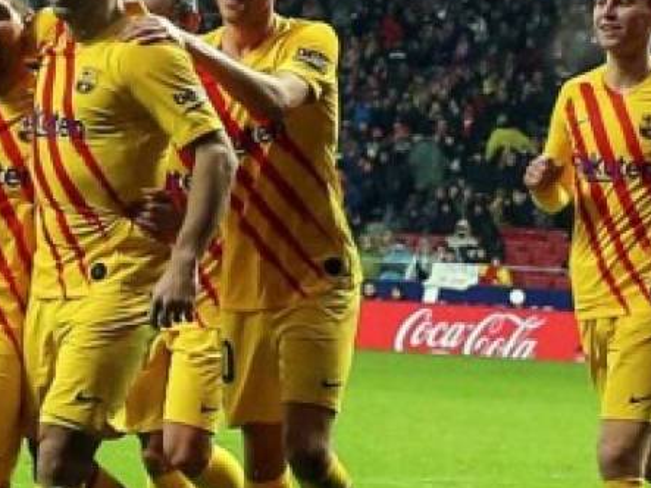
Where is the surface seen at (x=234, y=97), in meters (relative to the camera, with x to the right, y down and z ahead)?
(-0.29, -0.46, 8.36)

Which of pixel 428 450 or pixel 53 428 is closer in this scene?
pixel 53 428

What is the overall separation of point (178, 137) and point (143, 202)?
31 centimetres

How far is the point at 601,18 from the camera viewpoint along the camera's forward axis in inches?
379

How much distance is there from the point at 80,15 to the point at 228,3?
91 cm

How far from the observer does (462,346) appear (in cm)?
2995

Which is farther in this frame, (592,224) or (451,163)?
(451,163)

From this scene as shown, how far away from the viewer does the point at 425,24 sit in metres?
40.2

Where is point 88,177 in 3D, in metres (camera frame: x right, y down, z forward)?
(-0.71, -0.20, 7.96)

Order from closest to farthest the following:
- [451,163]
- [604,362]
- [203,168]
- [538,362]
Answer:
1. [203,168]
2. [604,362]
3. [538,362]
4. [451,163]

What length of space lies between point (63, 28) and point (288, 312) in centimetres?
128

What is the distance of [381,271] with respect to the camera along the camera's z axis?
32139mm

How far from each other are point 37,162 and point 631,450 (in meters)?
2.54

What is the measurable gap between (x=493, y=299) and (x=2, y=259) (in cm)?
2307

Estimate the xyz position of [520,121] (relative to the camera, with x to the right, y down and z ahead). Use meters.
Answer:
(2.71, -1.70, 37.12)

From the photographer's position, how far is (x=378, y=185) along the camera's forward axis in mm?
36349

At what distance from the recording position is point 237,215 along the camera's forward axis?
883cm

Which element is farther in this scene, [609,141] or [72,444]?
[609,141]

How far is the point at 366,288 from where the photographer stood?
105ft

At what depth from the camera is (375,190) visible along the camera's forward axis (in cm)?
3635

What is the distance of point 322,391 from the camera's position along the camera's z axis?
28.7 ft

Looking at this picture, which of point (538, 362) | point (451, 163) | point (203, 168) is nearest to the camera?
point (203, 168)

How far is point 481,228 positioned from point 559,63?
5728mm
